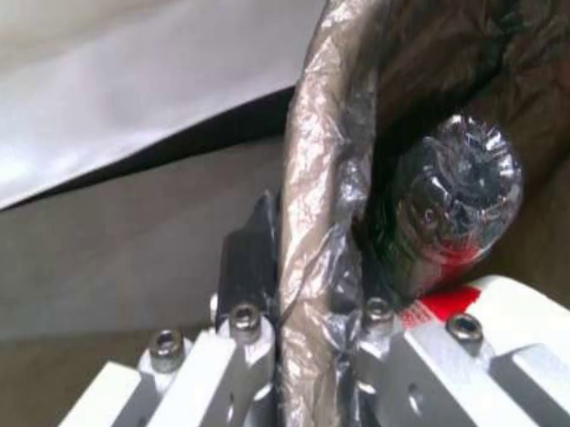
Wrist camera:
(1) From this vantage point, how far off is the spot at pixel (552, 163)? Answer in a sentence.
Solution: The estimated depth of the spot at pixel (552, 163) from the camera is 0.218 m.
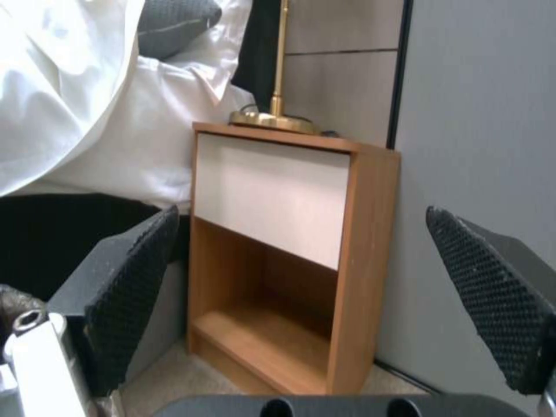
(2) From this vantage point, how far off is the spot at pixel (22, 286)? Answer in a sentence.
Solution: The estimated depth of the spot at pixel (22, 286) from the camera is 0.466 m.
